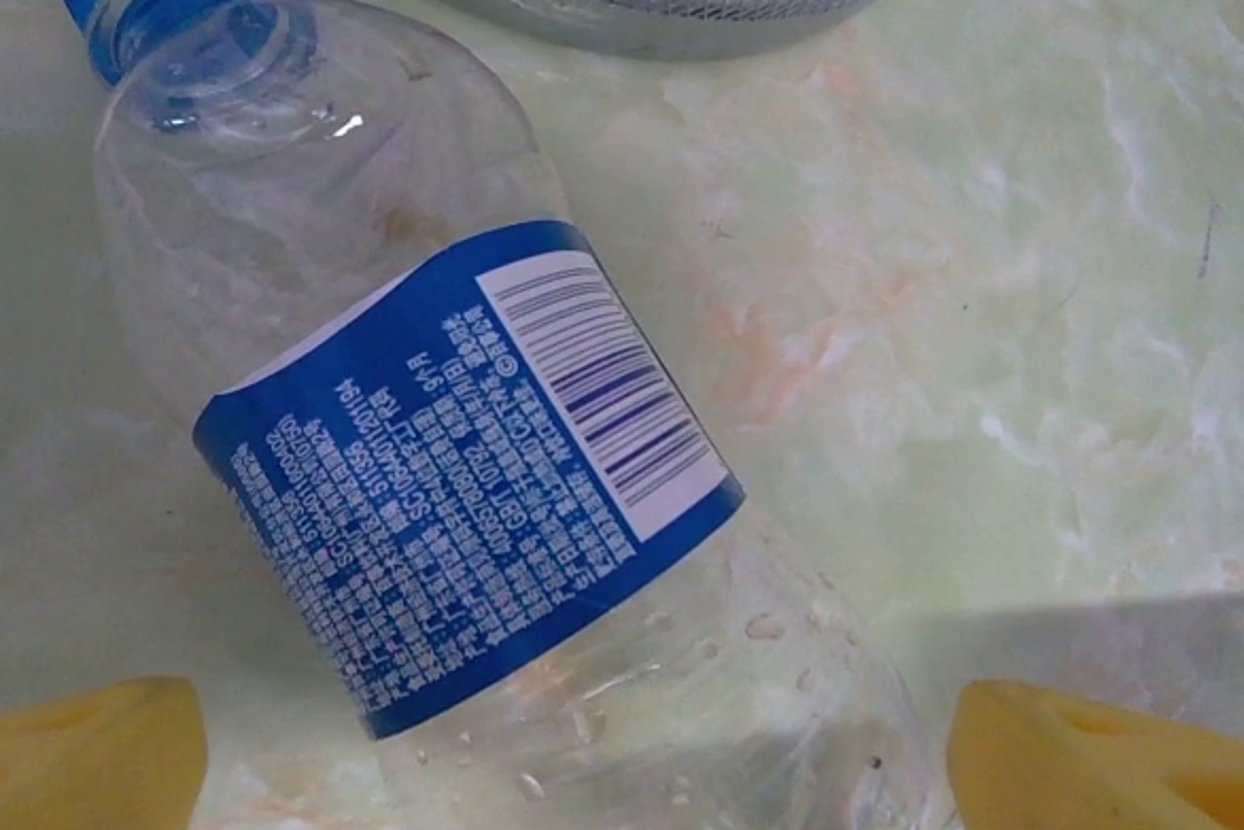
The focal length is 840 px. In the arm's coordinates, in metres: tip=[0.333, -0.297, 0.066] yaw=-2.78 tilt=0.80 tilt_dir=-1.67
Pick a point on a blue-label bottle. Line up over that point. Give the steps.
Blue-label bottle: at (459, 476)
Where the gripper would land: (574, 671)
Offset right in the image ≈ -0.017 m
Offset up in the image ≈ 0.020 m
Image right, in the arm's axes = (cos(yaw), sin(yaw)) = (cos(-2.78), sin(-2.78)) = (-0.935, -0.354)
Image up, in the arm's axes = (-sin(yaw), cos(yaw)) = (0.354, -0.935)
Move = offset right × image right + offset up × image up = -0.017 × (-0.935, -0.354) + 0.020 × (0.354, -0.935) = (0.023, -0.013) m
Target = tip + move = (0.333, -0.297) + (0.023, -0.013) = (0.356, -0.310) m
Length of the move = √(0.023² + (-0.013)²) = 0.026 m
Lined up before the move (within 0.02 m)? 0.026 ≥ 0.02, so no
